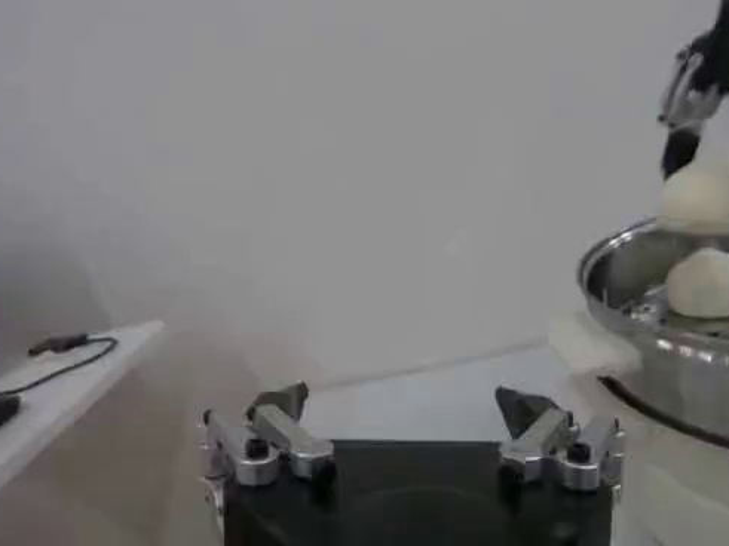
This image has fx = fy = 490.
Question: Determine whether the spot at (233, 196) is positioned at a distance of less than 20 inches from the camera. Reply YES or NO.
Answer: NO

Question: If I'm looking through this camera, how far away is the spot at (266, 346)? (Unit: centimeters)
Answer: 82.3 centimeters

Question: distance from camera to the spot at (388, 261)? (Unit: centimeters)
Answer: 73.8 centimeters

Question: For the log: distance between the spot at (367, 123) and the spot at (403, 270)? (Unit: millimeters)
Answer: 219 millimeters

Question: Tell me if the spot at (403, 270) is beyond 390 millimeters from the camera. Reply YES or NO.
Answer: YES

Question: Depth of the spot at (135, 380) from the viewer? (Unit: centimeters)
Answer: 89.1 centimeters

